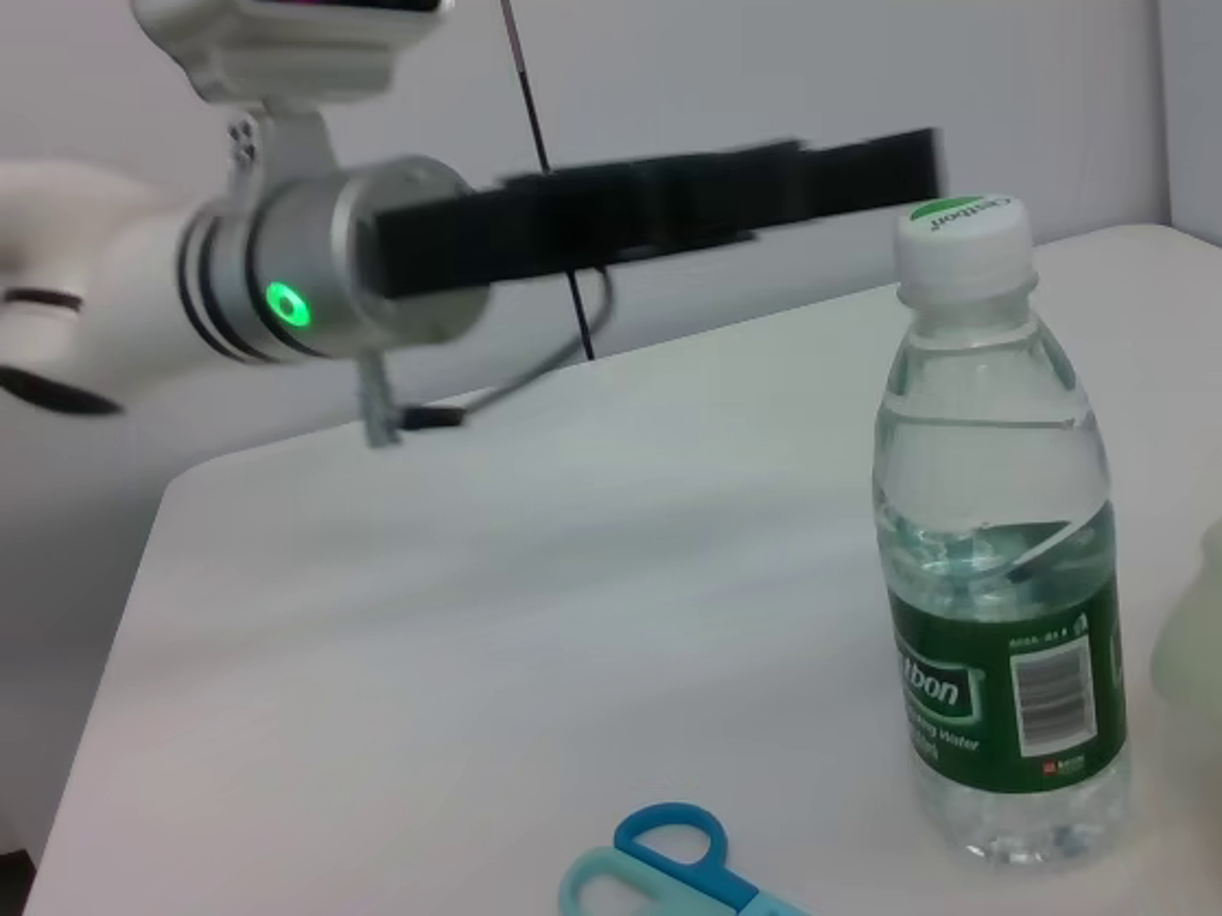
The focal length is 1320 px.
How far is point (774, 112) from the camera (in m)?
0.756
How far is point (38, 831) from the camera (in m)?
0.786
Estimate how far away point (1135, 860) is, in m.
0.356
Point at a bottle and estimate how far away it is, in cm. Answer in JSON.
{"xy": [993, 510], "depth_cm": 31.9}
